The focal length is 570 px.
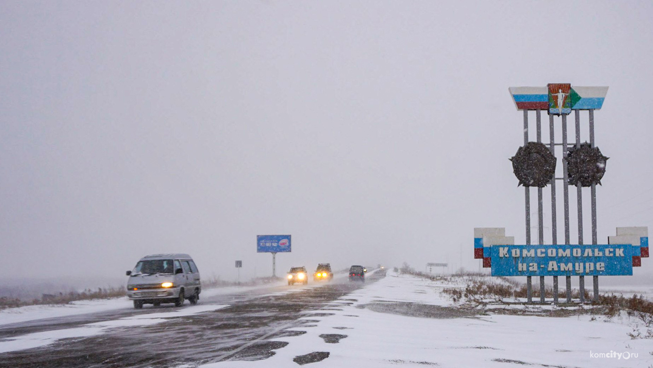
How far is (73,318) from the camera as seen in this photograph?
723 inches

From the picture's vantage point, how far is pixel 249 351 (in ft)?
32.8

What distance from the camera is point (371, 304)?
23.4 metres

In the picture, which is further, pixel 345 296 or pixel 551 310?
pixel 345 296

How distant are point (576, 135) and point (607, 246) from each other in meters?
4.52

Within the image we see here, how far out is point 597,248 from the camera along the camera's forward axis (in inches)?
874

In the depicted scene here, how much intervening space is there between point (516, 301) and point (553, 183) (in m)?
5.05

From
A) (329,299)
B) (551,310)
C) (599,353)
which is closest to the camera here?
(599,353)

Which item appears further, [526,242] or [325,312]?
[526,242]

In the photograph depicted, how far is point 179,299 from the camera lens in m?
22.6

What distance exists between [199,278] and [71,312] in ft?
18.6

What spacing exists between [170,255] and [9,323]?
712 centimetres

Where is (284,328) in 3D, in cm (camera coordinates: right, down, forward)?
(-102, 349, 1367)

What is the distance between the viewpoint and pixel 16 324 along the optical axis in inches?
658

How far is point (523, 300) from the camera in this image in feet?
79.7

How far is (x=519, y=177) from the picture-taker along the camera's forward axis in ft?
73.0

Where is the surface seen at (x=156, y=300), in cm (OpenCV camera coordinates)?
(-662, 451, 2200)

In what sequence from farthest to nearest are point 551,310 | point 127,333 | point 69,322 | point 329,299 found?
point 329,299 → point 551,310 → point 69,322 → point 127,333

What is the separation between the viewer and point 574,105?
22641mm

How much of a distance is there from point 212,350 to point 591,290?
42.4 m

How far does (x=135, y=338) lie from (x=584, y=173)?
1779cm

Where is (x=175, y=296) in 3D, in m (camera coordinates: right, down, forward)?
(-5.92, 4.43, 22.20)

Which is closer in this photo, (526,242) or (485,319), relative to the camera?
(485,319)
